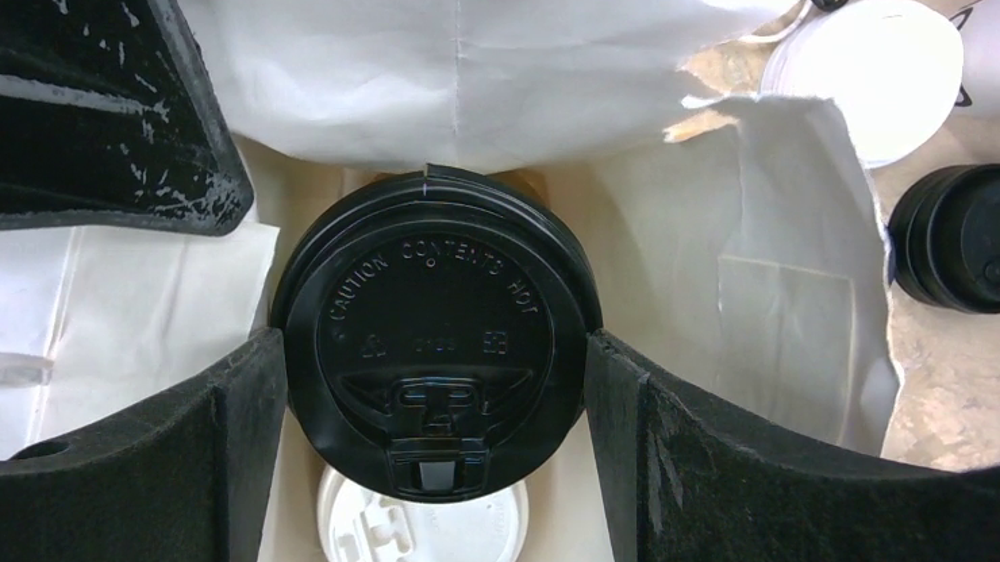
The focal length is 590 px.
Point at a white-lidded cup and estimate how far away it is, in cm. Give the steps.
Location: (979, 20)
Endpoints: (978, 0), (978, 116)
Span in pixels = 116 − 0 = 116 px
Physical span ≈ 6.2 cm
Depth = focal length × physical span ÷ span in pixels = 590 × 6.2 ÷ 116 = 31.5 cm
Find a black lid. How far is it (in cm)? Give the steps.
Location: (438, 318)
Endpoints: (404, 176), (477, 496)
Span in pixels = √((477 − 404)² + (496 − 176)²) = 328 px
Physical span ≈ 8.7 cm
Depth = focal length × physical span ÷ span in pixels = 590 × 8.7 ÷ 328 = 15.6 cm
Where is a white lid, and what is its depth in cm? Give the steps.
Location: (402, 547)
Endpoints: (319, 529), (521, 545)
Span in pixels = √((521 − 319)² + (545 − 529)²) = 203 px
Physical span ≈ 8.2 cm
Depth = focal length × physical span ÷ span in pixels = 590 × 8.2 ÷ 203 = 23.8 cm
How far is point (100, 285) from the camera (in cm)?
11.8
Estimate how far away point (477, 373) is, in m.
0.152
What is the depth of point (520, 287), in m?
0.141
